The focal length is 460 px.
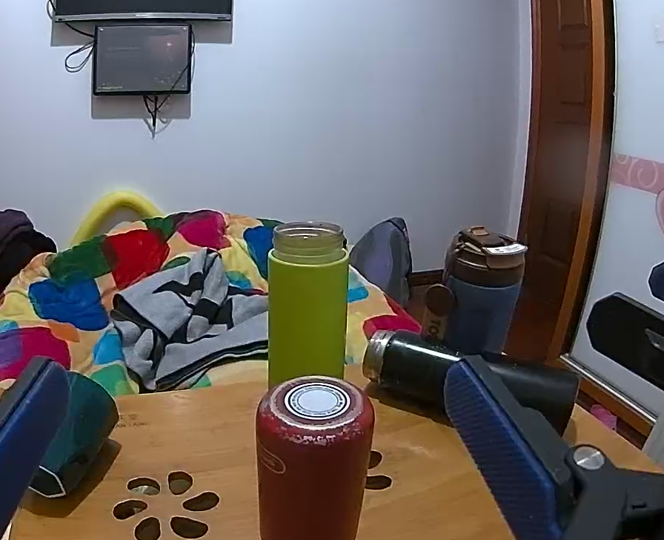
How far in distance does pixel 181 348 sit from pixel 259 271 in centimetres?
39.9

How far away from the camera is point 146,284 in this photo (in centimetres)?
79.7

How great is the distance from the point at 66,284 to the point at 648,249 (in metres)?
1.693

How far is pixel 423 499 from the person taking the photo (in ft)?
1.025

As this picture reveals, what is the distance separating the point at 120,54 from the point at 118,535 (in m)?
1.771

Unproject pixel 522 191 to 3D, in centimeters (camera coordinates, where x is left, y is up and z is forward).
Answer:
(-119.5, 45.9, 262.6)

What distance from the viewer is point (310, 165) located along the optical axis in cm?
208.4

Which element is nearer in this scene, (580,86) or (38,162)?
(38,162)

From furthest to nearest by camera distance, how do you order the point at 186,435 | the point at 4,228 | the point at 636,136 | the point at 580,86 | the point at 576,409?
the point at 580,86 → the point at 636,136 → the point at 4,228 → the point at 576,409 → the point at 186,435

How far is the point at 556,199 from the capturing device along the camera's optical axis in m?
2.387

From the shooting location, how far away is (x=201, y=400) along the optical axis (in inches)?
16.65

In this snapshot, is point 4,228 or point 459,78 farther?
point 459,78

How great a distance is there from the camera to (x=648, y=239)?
4.214ft

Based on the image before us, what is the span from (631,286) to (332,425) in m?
1.574

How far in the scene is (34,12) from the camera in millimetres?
1342

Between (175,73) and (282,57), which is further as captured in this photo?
(282,57)

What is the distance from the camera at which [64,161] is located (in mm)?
1616

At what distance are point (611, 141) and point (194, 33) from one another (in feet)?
5.584

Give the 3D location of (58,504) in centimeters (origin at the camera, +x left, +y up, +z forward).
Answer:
(19.3, -18.1, 26.1)

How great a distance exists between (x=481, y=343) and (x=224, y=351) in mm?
369

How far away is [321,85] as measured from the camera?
6.477 ft

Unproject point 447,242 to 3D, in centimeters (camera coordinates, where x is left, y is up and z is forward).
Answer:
(-66.9, 14.7, 258.2)

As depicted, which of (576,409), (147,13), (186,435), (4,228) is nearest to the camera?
(186,435)
